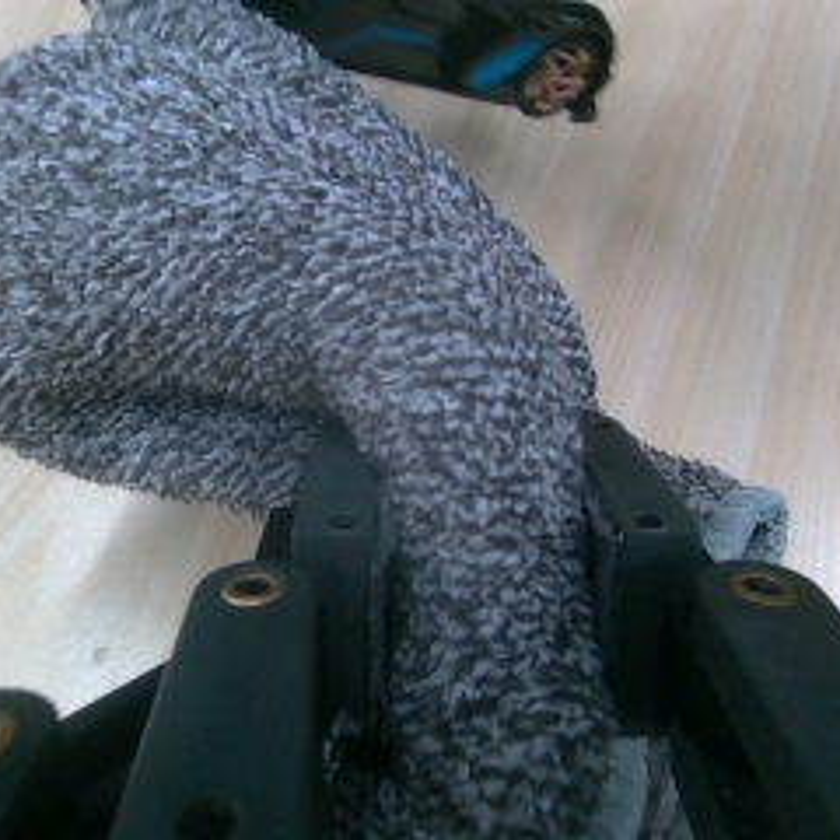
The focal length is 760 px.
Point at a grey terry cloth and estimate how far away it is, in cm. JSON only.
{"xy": [218, 271], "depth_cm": 8.0}
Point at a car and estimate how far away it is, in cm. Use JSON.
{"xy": [519, 54], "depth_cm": 17.1}
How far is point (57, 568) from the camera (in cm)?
17.1
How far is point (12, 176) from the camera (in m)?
0.080
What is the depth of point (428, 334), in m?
0.084
